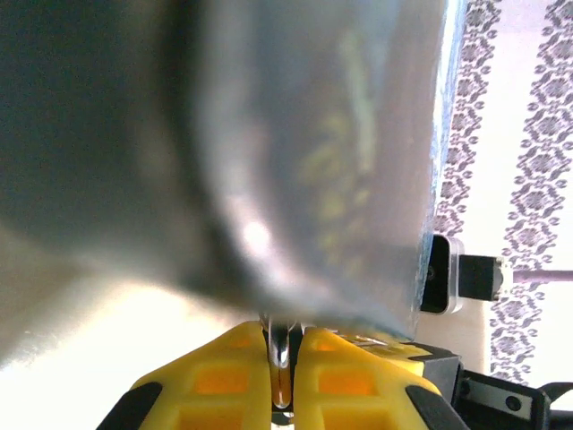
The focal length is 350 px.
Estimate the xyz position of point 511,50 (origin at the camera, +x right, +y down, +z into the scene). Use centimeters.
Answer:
(38.3, -27.7, 57.6)

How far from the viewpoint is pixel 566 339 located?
537mm

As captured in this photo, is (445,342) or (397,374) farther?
(445,342)

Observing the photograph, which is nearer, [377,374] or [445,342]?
[377,374]

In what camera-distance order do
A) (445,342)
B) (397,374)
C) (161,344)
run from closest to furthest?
(397,374)
(161,344)
(445,342)

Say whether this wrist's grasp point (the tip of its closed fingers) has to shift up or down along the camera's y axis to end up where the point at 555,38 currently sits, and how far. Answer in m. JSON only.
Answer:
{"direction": "up", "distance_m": 0.317}

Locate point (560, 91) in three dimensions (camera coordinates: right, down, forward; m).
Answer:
(0.439, -0.198, 0.548)

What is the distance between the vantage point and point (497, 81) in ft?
1.917

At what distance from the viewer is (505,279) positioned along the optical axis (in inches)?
7.18

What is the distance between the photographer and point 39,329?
84 mm

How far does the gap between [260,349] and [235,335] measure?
0.011 metres

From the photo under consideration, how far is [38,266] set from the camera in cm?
8.1

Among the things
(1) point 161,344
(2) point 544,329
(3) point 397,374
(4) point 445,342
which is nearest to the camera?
(3) point 397,374

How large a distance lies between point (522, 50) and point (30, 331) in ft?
2.398

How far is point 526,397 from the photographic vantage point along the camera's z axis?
149mm

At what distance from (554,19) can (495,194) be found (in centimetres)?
28.7

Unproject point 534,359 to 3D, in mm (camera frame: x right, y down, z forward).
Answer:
(403, 225, 553)

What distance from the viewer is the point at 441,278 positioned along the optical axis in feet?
0.599

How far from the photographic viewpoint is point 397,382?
6.4 cm

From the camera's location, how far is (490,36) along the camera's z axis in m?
0.589

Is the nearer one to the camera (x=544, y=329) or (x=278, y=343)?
(x=278, y=343)

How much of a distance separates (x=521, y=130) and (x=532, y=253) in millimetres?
199

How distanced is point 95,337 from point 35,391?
0.057ft

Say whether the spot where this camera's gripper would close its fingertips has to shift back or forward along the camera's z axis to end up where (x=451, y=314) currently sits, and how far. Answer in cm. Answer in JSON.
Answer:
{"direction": "forward", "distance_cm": 9.0}

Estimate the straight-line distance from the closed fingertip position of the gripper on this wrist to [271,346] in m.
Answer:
0.016

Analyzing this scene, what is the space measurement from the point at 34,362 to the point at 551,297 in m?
0.675

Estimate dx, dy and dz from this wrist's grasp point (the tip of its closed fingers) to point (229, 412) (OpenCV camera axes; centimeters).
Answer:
(-0.9, -0.2, -3.5)
